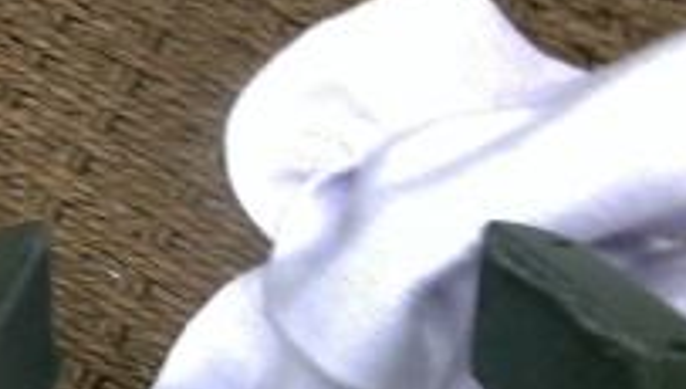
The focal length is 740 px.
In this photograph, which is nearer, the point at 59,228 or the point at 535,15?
the point at 59,228

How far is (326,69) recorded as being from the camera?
177mm

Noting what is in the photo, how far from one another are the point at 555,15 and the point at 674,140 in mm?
89

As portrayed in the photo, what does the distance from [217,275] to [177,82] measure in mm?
49

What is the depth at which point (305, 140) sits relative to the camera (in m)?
0.173

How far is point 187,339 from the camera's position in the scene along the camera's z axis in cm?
16.0

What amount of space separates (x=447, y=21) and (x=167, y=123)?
2.75 inches

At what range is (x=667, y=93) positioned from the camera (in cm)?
11.2

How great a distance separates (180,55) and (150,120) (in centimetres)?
1.8

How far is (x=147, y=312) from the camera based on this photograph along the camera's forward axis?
16.6cm

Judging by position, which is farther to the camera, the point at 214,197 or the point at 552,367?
the point at 214,197

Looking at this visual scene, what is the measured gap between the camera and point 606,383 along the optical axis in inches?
3.06

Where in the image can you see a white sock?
(427, 329)

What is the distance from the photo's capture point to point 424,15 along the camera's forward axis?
0.585 ft

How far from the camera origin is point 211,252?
0.172 metres

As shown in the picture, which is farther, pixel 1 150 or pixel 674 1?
pixel 674 1

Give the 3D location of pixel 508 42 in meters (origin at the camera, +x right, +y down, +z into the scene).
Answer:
(0.037, -0.035, 0.180)

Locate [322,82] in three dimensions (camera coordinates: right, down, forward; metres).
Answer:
(-0.005, -0.026, 0.176)
